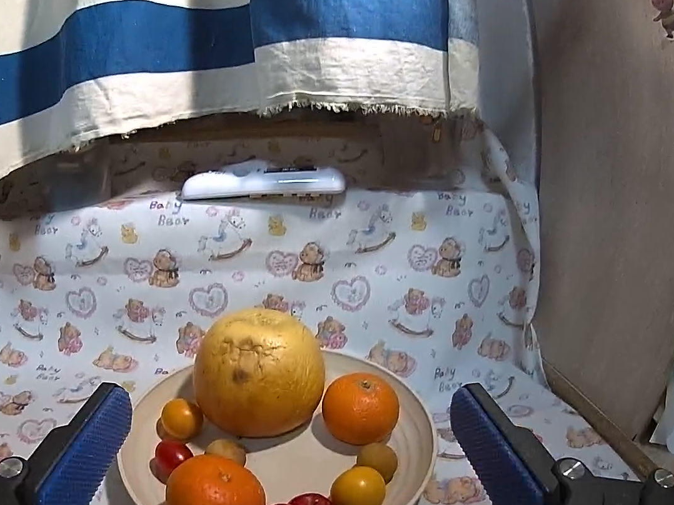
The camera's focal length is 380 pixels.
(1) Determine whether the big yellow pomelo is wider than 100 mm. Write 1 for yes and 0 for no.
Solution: 0
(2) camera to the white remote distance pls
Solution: 310 mm
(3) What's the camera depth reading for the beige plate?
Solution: 231 mm
